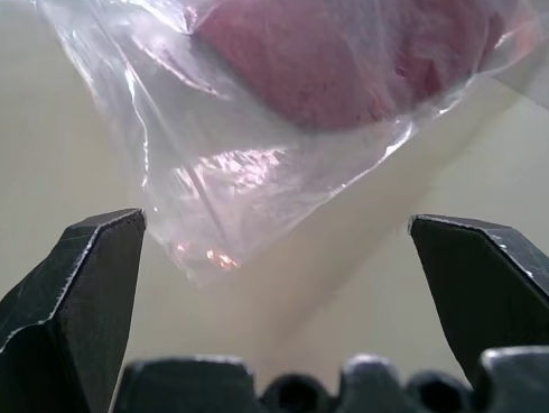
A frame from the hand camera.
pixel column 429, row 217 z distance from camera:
96 mm
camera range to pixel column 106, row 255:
73 mm
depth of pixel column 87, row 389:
62 mm
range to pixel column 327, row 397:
56 mm
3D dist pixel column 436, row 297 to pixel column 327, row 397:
45 mm
